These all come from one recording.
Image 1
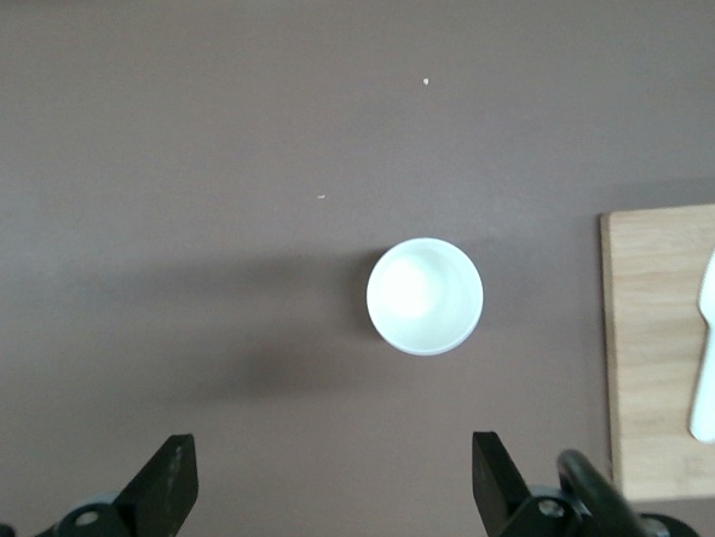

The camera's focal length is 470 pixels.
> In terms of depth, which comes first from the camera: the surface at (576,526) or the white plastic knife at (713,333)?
The surface at (576,526) is closer to the camera.
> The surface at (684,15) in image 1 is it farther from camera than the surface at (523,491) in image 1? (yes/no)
yes
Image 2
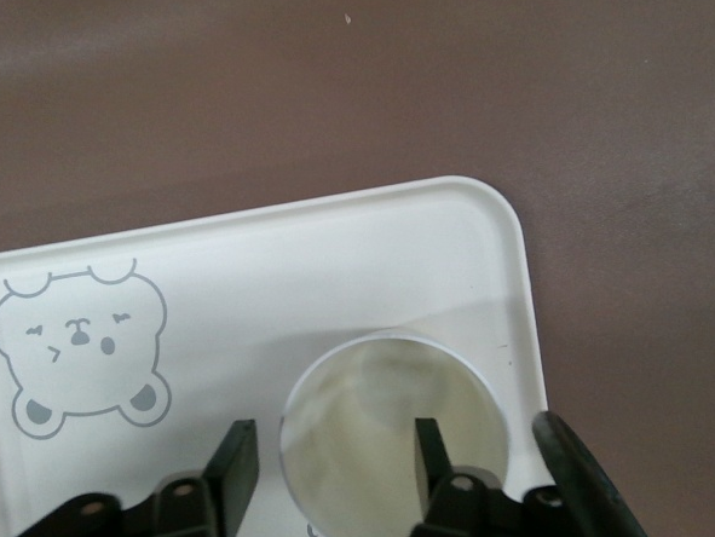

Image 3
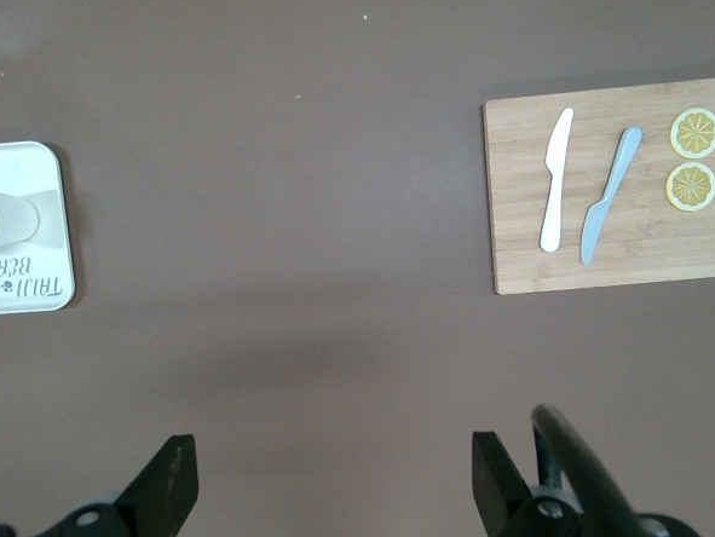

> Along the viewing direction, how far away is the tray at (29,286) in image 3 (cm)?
Estimated at 62.6cm.
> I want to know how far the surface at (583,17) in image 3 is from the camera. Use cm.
Close to 55.8cm.
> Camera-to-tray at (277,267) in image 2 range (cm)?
It's 24.0cm away.
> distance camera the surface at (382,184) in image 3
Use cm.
Approximately 59.1cm.
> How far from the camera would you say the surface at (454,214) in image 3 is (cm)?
58.9cm from the camera.
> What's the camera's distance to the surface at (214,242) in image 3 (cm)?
Approximately 61.0cm.
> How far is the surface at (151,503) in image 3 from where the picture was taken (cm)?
I'd say 11.9cm.
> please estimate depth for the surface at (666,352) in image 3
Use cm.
I'd estimate 58.8cm.
